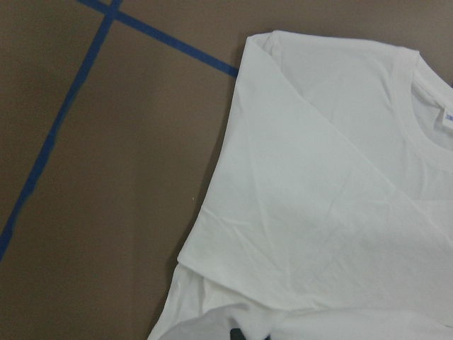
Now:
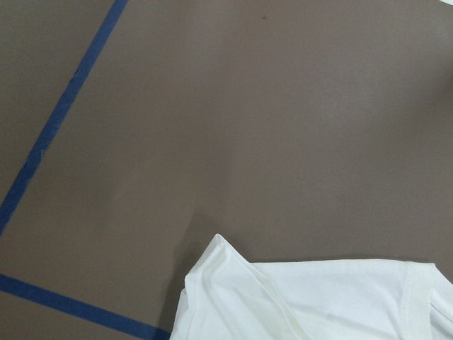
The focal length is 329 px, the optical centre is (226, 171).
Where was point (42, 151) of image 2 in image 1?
out of view
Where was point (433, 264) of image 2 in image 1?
[418, 51]
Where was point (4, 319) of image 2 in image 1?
[132, 45]
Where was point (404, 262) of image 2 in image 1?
[397, 47]
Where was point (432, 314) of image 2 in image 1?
[412, 84]
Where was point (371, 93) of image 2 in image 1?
out of view
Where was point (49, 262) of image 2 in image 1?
[158, 14]
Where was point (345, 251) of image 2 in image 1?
[355, 33]
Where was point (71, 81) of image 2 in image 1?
out of view
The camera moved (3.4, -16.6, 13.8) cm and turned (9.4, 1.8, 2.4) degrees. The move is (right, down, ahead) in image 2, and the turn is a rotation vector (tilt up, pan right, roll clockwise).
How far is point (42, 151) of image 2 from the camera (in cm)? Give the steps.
In image 1: out of view, so can't triangulate
Depth ≈ 24.2 cm
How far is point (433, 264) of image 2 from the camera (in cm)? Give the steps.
In image 1: (418, 51)
Lens distortion: small
Without the rotation = (418, 51) rotated by (-9.4, -1.8, -2.4) degrees = (392, 104)
Shift in y = 104 - 264 = -160 px
Pixels from centre = 104 - 171 = -67 px
Depth = (focal length × move down - pixels from centre × move ahead) / shift = (329 × (-16.6) - (-67) × 13.8) / (-160) = (-5461.4 - (-924.6)) / (-160) = -4536.8 / (-160) = 28.4 cm
